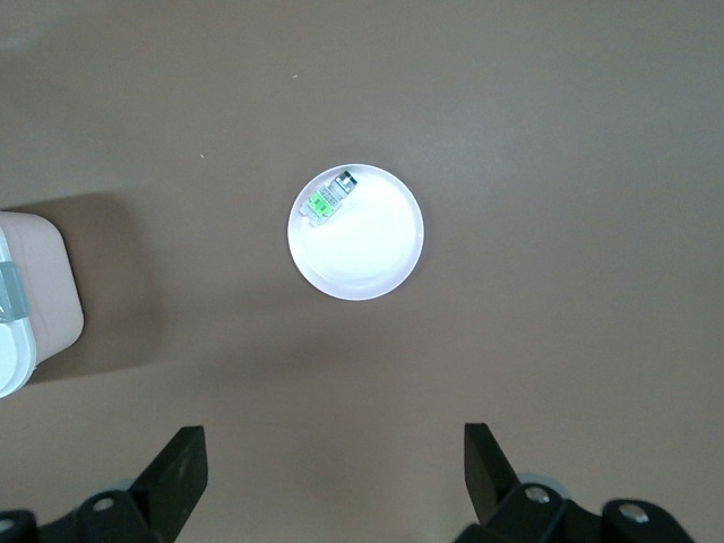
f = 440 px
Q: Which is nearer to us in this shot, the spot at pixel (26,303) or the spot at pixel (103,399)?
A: spot at pixel (26,303)
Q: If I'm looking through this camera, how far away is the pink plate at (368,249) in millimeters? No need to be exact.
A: 610
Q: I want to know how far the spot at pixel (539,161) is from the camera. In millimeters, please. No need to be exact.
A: 591
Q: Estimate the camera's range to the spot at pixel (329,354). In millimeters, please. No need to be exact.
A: 635
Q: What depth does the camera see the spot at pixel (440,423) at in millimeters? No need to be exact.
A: 644
